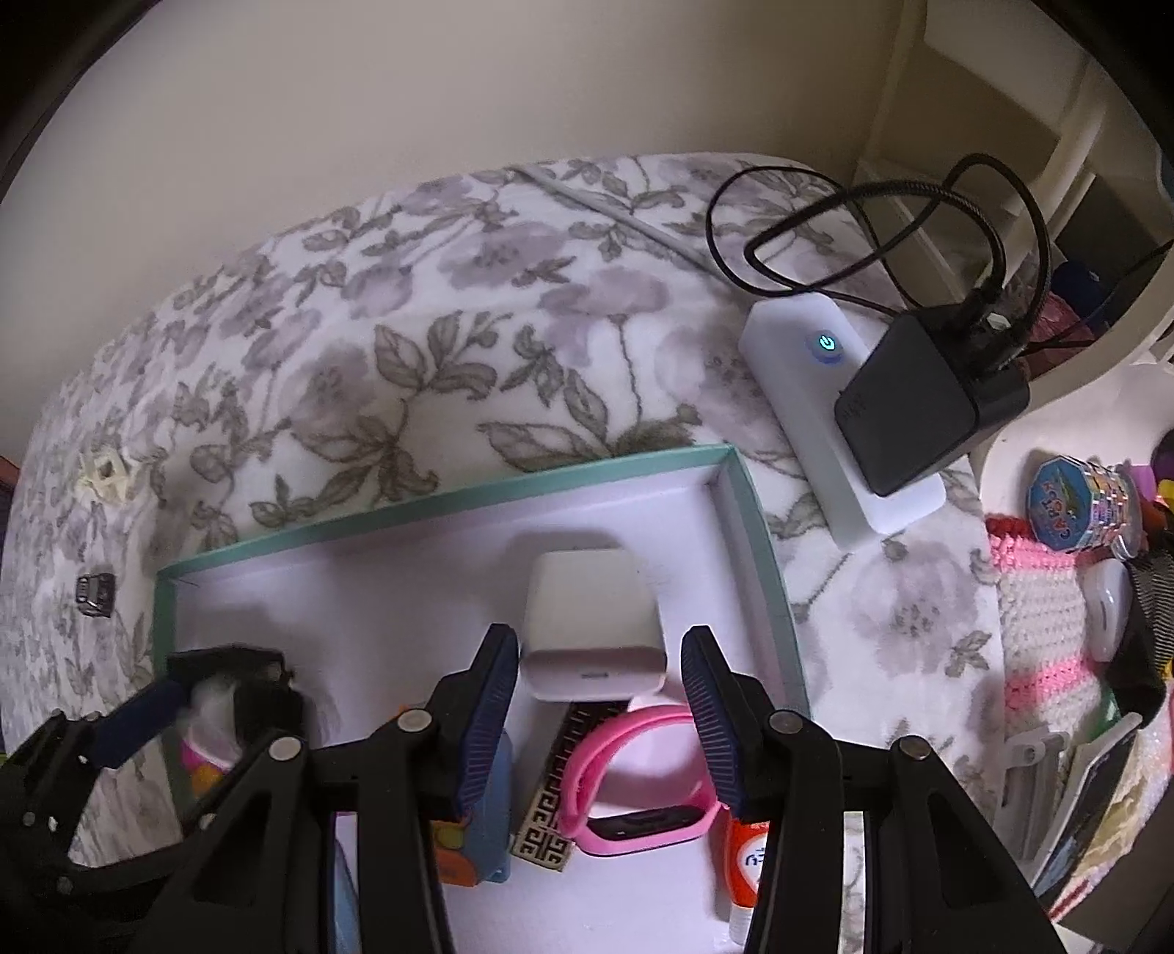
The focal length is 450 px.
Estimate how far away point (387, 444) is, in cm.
19.8
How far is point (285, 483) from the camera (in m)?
0.196
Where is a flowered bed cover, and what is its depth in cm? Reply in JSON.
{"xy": [458, 329], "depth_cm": 21.6}
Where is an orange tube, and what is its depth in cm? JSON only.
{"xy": [743, 839], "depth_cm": 12.1}
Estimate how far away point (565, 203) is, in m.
0.250
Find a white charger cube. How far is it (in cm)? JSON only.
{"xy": [593, 637], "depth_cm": 11.6}
